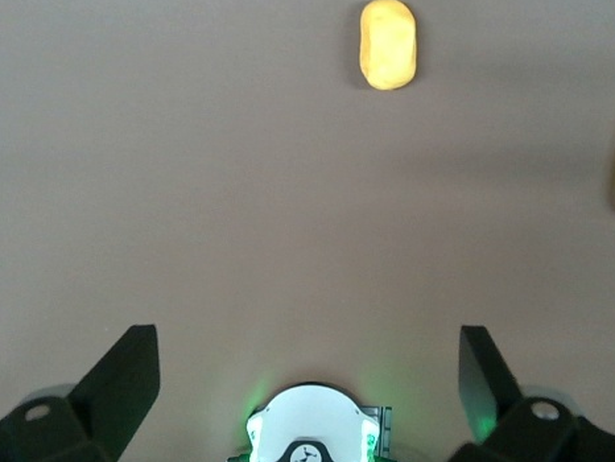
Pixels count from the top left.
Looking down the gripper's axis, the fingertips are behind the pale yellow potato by 36.4 cm.
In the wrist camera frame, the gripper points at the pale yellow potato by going up.
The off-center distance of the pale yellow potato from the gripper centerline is 5.6 cm right.
